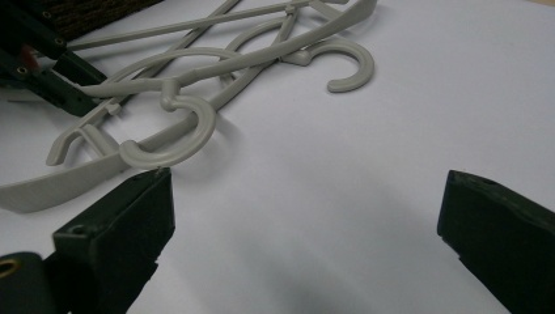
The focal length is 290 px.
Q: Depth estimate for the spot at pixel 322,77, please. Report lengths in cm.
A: 24 centimeters
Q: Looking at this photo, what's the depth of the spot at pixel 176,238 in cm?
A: 16 centimeters
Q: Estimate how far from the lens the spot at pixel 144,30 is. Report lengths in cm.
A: 30 centimeters
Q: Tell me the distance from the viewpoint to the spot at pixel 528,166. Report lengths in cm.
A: 17 centimeters
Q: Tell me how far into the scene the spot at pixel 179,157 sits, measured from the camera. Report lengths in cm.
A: 17 centimeters
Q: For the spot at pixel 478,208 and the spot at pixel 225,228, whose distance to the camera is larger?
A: the spot at pixel 225,228
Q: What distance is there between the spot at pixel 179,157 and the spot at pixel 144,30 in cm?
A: 20 centimeters
